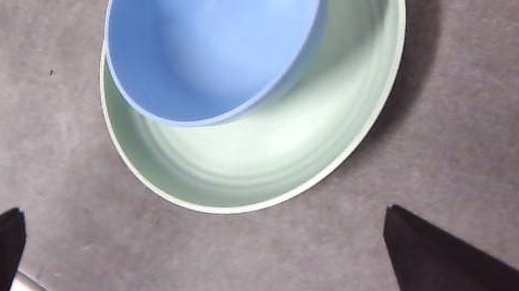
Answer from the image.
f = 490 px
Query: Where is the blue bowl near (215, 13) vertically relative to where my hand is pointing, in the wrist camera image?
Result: Estimate: 1.1 centimeters up.
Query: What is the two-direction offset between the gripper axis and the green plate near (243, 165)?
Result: Move the gripper 2.3 centimeters right and 6.8 centimeters down.
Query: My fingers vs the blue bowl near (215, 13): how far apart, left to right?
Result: About 0.7 centimeters right.
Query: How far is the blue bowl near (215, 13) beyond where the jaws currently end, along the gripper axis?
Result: 22.4 centimeters in the pointing direction.
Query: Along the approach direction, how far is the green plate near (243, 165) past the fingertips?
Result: Roughly 15.7 centimeters.
